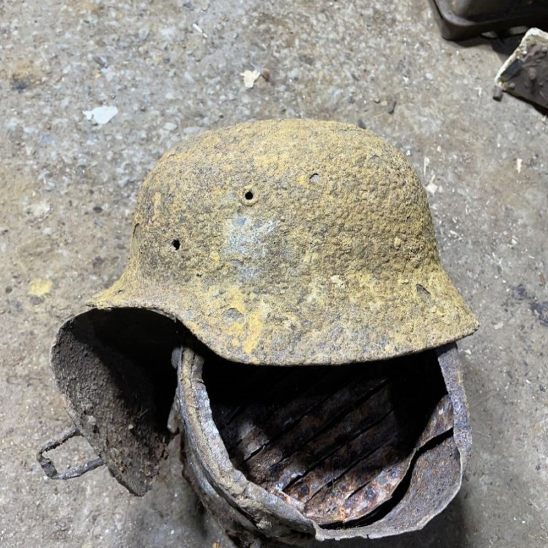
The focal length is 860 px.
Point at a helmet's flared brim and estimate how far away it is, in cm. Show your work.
Pixel: (310, 320)
Edges: (88, 303), (477, 322)
Span in the image = sqrt((477 - 88)^2 + (322 - 303)^2) = 389 px
Actual span: about 26.2 cm
Depth = focal length * actual span / span in the image = 860 * 26.2 / 389 = 57.9 cm
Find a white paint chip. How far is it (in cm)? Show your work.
Pixel: (101, 114)
Edges: (85, 116), (117, 112)
Span in the image = sqrt((117 - 85)^2 + (116 - 112)^2) = 32 px
Actual span: about 3.2 cm
Depth = focal length * actual span / span in the image = 860 * 3.2 / 32 = 86.0 cm
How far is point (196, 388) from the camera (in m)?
0.600
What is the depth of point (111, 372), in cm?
68.8
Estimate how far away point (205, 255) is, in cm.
59.0
